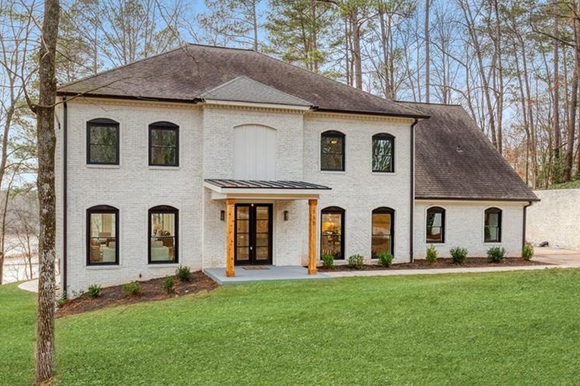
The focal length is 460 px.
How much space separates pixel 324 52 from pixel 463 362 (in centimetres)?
2005

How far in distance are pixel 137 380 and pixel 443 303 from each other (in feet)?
17.9

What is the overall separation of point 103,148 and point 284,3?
46.3ft

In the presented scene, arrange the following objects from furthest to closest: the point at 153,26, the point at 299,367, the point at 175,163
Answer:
the point at 153,26, the point at 175,163, the point at 299,367

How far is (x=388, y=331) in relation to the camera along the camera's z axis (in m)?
7.31

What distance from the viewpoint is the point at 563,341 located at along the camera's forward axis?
6.53 metres

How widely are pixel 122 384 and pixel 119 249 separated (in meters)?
8.00

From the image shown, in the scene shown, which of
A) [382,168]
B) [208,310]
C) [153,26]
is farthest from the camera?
[153,26]

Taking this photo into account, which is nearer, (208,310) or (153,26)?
(208,310)

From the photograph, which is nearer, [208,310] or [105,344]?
[105,344]

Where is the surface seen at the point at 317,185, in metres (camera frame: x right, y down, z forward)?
(0.89, -0.27, 15.31)

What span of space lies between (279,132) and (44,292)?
10.1 metres

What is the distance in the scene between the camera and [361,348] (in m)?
6.67

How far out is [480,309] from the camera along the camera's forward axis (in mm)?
8065

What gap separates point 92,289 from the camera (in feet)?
39.8

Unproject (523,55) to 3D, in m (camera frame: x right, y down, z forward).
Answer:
(13.69, -8.15, 28.25)

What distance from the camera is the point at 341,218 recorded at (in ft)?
52.5

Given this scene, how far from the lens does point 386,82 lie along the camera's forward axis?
27.7 metres

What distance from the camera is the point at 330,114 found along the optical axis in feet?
51.2

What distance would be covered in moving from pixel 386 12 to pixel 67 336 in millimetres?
22694

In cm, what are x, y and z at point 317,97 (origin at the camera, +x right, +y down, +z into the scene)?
(94, -331, 1592)

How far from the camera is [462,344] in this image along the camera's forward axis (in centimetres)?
668

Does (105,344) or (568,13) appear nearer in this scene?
(105,344)
